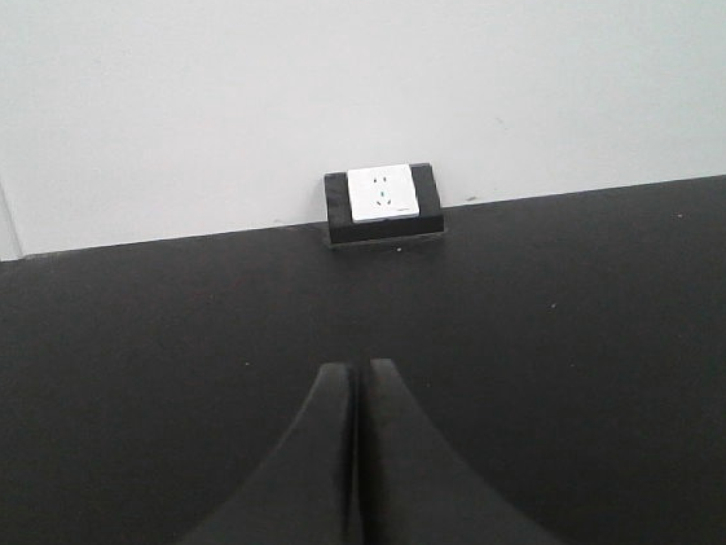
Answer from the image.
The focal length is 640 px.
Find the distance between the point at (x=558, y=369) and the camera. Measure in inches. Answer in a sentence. The camera is separated from the point at (x=558, y=369) by 20.5in.
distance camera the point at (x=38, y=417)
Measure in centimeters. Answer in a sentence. Relative to the camera, the point at (x=38, y=417) sits at a depth of 52.4cm.
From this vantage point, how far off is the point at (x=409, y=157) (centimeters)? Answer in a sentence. The range from the camera to the point at (x=409, y=157) is 84.9cm.
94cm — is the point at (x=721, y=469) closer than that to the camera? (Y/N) Y
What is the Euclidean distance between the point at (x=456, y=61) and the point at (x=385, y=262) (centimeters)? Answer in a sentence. Measured in 3D, the distance from the point at (x=456, y=61) to the point at (x=385, y=262) is 27.8cm.
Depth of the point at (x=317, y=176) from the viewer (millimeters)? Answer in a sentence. Along the camera's viewing axis, the point at (x=317, y=176) is 850mm out.
